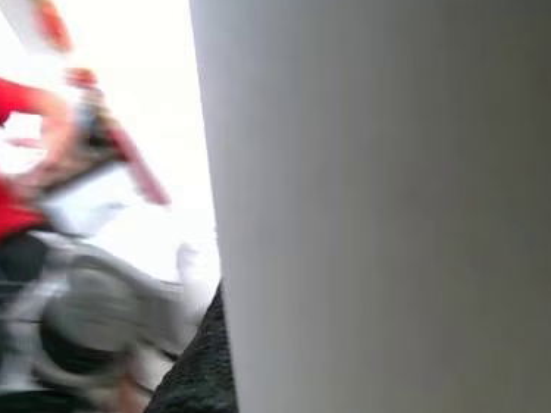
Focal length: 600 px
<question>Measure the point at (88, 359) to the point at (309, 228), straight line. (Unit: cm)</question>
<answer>About 29.7 centimetres.</answer>
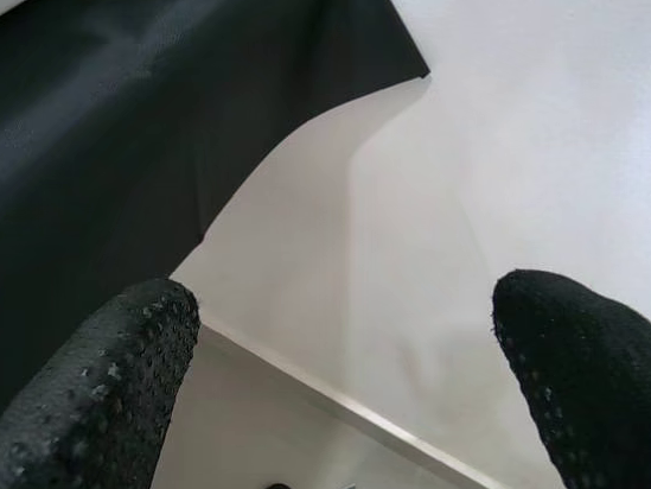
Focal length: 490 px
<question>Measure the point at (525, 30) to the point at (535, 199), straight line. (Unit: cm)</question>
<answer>About 13.2 centimetres.</answer>
